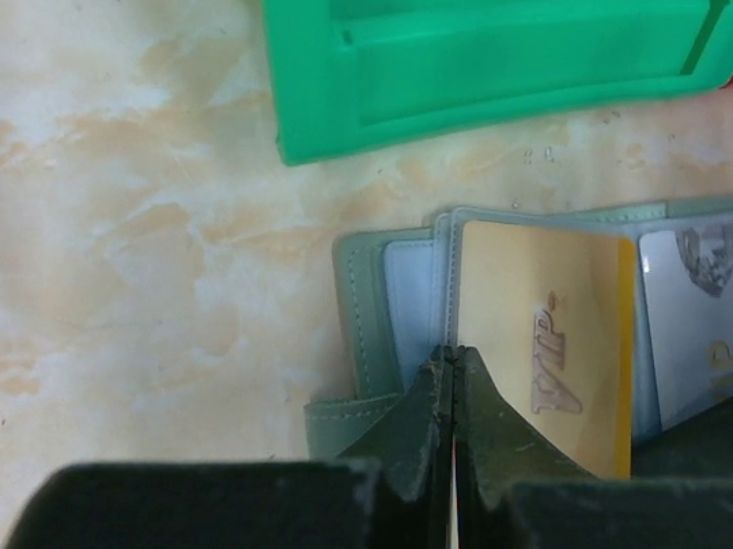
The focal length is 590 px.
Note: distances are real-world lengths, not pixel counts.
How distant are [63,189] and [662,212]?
0.163m

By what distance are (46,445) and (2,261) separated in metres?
0.041

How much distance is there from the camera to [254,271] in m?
0.148

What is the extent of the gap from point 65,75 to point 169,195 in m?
0.033

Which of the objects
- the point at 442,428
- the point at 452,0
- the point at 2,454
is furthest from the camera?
the point at 452,0

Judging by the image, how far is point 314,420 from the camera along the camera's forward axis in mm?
149

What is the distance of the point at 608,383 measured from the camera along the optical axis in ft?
0.516

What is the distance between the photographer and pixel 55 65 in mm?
141

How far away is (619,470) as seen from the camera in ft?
0.510

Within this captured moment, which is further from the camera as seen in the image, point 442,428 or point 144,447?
point 144,447

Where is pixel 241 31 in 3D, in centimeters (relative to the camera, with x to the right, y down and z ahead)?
(-3.0, -5.9, 15.0)

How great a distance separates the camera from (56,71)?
0.141 m

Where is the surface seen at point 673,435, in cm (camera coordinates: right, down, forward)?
(8.7, 4.6, 15.4)

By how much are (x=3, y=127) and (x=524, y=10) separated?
0.114 m

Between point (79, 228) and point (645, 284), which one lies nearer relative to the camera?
point (79, 228)

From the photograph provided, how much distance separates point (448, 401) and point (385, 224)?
6.3cm

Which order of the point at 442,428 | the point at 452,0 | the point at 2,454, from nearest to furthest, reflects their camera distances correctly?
1. the point at 442,428
2. the point at 2,454
3. the point at 452,0

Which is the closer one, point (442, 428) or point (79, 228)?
point (442, 428)

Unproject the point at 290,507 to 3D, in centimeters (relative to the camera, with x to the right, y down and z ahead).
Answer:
(-0.4, 1.3, 3.2)

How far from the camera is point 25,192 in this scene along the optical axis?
5.47 inches

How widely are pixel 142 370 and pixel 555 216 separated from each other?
0.379ft

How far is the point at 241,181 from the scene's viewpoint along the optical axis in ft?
0.488

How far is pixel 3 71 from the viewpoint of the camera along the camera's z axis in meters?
0.139
